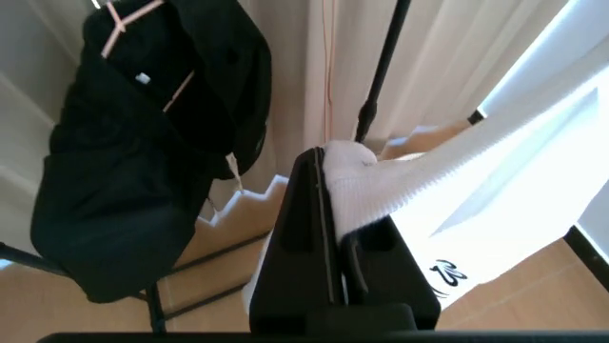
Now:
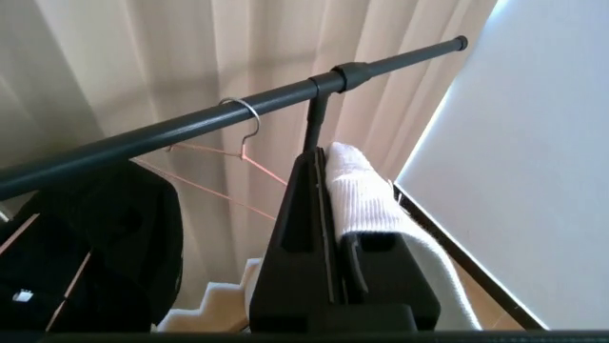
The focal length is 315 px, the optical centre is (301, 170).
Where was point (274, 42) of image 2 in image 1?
out of view
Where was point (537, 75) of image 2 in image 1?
out of view
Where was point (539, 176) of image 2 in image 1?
out of view
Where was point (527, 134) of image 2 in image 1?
out of view
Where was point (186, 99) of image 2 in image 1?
out of view
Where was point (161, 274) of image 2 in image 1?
[242, 119]
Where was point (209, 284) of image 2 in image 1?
[276, 177]
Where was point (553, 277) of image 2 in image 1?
out of view
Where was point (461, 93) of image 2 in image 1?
out of view
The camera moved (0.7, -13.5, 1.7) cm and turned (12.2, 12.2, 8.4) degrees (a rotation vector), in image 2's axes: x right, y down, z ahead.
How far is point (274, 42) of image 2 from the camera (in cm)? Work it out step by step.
Same point in image 1: out of view, so can't triangulate
Estimated depth ~ 65.0 cm
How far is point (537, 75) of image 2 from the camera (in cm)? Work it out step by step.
Same point in image 1: out of view, so can't triangulate
Estimated depth ~ 103.0 cm
